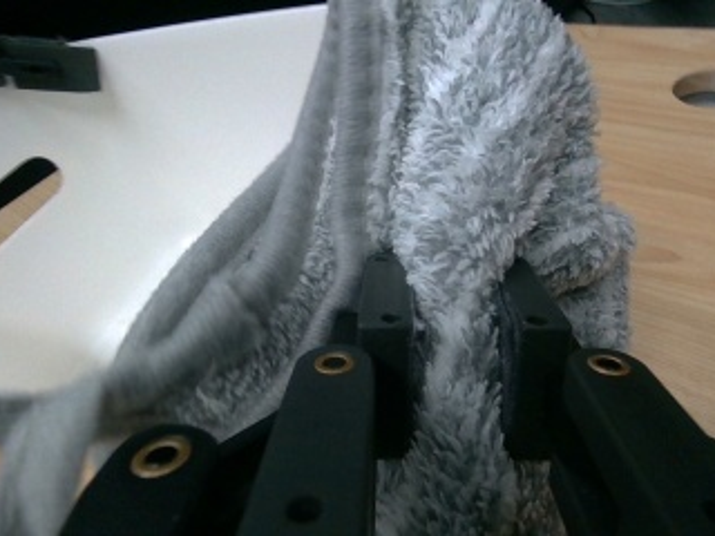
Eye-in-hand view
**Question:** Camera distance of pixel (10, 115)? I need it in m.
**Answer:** 0.287

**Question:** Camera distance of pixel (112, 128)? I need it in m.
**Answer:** 0.309

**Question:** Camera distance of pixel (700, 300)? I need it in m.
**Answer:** 0.223

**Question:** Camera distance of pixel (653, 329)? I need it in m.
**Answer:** 0.221

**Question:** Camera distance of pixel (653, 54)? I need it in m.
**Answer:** 0.370

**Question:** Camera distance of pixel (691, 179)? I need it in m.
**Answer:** 0.273

